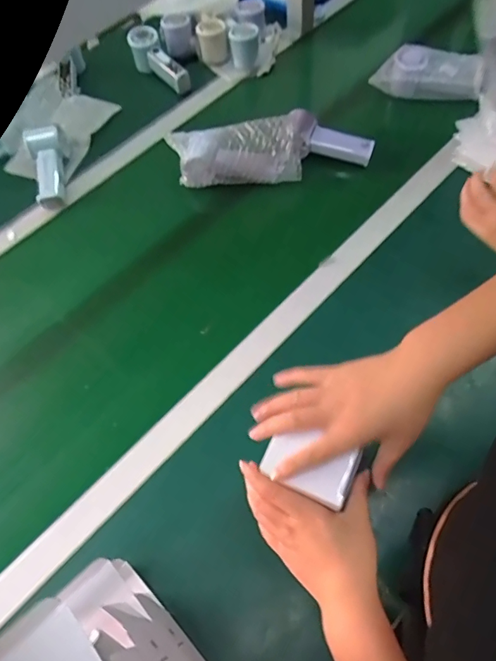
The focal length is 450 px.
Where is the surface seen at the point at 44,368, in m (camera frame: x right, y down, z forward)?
(-0.262, 0.050, 0.588)

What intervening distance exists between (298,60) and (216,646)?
1116mm

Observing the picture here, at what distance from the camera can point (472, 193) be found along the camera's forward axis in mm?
558

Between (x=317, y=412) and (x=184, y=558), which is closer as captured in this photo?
(x=317, y=412)

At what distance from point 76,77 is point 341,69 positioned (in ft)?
2.67

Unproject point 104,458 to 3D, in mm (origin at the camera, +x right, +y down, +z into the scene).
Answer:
(-183, 164, 576)

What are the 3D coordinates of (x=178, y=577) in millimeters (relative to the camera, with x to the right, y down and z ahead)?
(-76, 270, 487)

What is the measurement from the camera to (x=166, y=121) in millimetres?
878

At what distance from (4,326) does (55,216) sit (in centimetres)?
20.4

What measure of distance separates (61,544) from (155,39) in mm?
911

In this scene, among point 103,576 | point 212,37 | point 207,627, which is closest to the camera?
point 103,576

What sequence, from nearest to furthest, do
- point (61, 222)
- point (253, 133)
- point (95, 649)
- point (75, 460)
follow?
point (95, 649), point (75, 460), point (253, 133), point (61, 222)

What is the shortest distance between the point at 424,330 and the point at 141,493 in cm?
37.2

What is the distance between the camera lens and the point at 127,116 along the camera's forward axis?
0.88 meters

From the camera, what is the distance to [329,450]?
352 mm

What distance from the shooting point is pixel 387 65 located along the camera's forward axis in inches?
31.58

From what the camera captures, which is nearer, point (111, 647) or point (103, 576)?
point (111, 647)

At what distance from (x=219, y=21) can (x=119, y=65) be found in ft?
0.72

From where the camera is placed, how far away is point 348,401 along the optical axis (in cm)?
35.7

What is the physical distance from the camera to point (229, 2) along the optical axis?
3.101ft

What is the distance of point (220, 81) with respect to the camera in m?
0.90

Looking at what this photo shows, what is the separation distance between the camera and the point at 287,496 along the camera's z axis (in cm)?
37.0

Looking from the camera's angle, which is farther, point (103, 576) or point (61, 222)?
point (61, 222)
